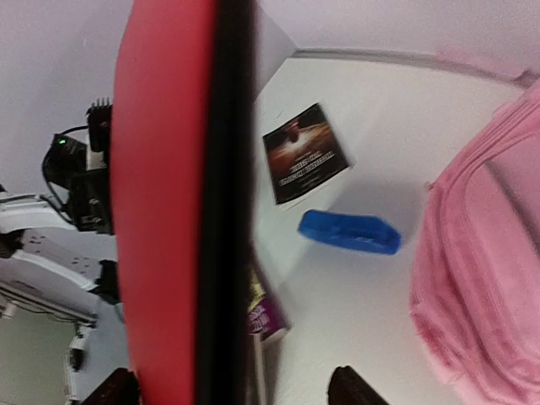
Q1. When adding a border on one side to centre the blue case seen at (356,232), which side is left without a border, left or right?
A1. left

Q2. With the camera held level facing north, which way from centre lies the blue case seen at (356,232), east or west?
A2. east

